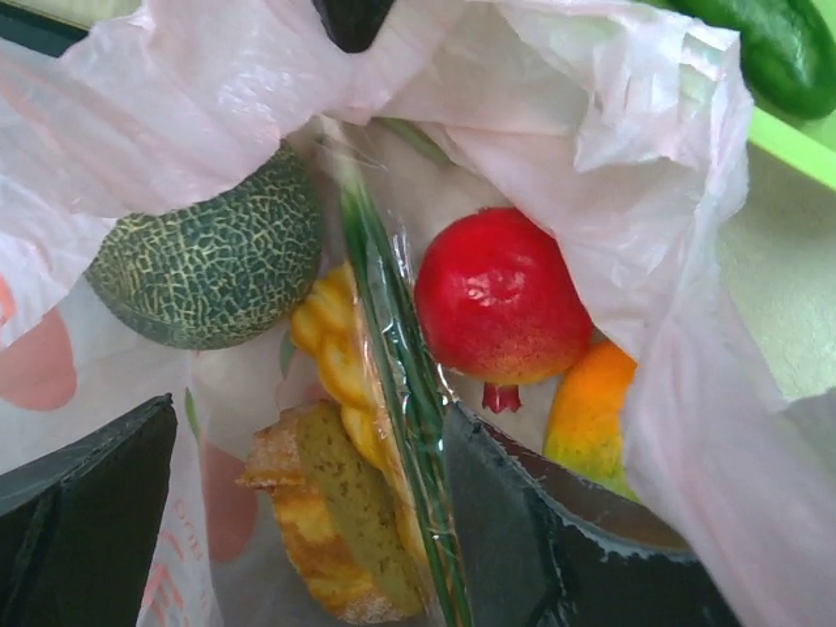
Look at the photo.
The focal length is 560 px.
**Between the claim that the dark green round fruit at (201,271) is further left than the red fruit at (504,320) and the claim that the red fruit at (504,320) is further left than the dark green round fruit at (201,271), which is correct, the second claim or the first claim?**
the first claim

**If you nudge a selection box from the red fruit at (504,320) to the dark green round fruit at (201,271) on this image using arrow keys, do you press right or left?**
left

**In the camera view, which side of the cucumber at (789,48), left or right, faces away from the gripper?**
right

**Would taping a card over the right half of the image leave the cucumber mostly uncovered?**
no

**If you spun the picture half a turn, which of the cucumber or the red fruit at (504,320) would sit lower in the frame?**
the cucumber

